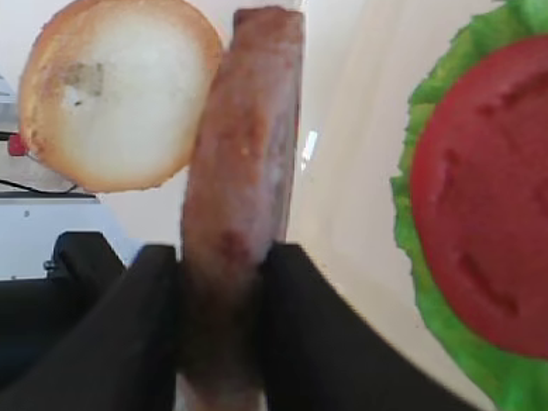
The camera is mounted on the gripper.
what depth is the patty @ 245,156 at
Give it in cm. 11.0 centimetres.
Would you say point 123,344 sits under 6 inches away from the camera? Yes.
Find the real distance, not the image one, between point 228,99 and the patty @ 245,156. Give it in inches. 0.4 inches.
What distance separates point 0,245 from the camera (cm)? 101.3 centimetres.
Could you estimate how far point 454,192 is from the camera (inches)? 7.7 inches.
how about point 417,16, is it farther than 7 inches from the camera Yes.
